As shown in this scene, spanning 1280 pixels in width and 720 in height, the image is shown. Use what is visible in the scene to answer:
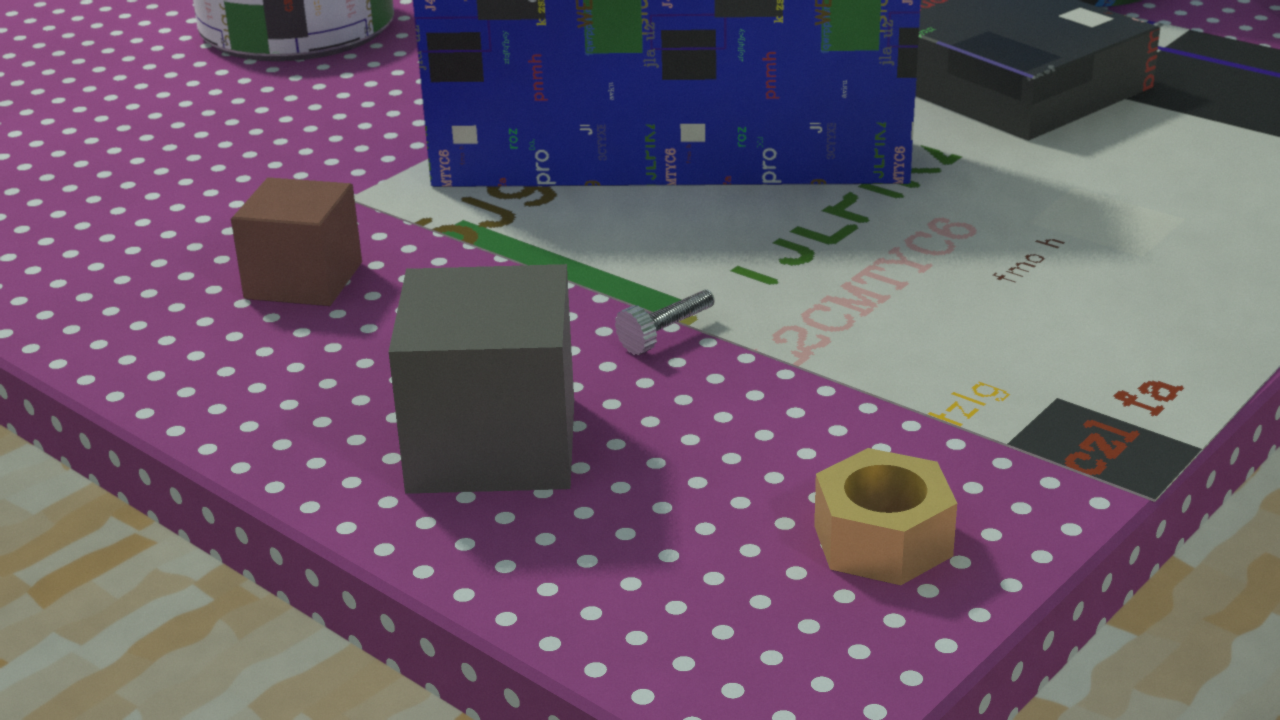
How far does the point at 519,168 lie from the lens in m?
0.647

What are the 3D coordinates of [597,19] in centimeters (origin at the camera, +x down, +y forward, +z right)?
(-11.6, 61.6, -1.4)

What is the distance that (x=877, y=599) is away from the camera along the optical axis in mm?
448

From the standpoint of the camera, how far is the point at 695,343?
1.824ft

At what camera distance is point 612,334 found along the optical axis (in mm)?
562

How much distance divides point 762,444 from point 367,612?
0.120 m

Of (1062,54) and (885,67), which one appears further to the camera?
(1062,54)

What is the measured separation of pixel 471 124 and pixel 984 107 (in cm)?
19.5

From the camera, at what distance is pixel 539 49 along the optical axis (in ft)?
2.044

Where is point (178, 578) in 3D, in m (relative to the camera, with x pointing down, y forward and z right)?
(0.220, 1.821, -0.464)

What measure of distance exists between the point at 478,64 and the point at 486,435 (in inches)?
7.47

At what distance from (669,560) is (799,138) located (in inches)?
8.69

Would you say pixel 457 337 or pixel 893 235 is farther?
pixel 893 235

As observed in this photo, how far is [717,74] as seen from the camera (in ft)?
2.050

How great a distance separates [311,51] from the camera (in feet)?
2.486

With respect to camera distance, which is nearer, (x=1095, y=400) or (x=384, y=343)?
(x=1095, y=400)

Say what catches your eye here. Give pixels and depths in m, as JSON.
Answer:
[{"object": "box", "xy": [1031, 60], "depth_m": 0.672}, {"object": "nut", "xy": [879, 534], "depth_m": 0.447}]

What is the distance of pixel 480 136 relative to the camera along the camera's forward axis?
2.103 feet
